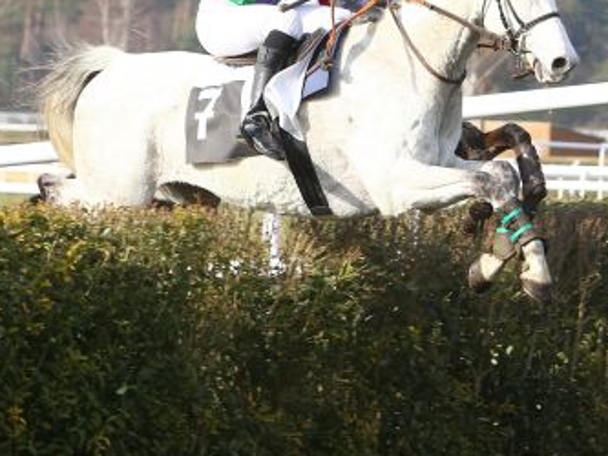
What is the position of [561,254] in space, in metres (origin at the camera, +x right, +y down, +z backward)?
(0.94, 0.10, -14.70)

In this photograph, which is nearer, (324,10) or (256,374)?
(256,374)

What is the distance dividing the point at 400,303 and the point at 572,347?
140 cm

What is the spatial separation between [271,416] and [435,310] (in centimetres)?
125

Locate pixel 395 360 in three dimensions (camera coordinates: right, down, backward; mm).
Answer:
(314, 456, -13840)

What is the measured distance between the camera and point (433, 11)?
1519cm

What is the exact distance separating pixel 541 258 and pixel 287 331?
1.00m

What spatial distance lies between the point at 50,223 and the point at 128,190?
4612 mm

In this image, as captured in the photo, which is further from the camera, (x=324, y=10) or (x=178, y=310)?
(x=324, y=10)

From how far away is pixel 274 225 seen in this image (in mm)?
14107

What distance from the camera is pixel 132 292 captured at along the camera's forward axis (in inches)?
479

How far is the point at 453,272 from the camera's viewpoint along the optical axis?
1415cm

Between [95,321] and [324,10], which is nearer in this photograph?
[95,321]

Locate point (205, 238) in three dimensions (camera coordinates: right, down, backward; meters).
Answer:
(-0.31, 0.03, -12.76)

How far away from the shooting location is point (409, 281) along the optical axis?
13.8 m

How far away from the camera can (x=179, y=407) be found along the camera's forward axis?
12536mm

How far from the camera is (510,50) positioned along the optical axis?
1445 cm

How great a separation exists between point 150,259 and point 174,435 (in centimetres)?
58

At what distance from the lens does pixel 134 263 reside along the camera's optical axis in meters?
12.2

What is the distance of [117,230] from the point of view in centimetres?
1234

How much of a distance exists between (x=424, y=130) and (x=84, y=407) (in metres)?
3.18
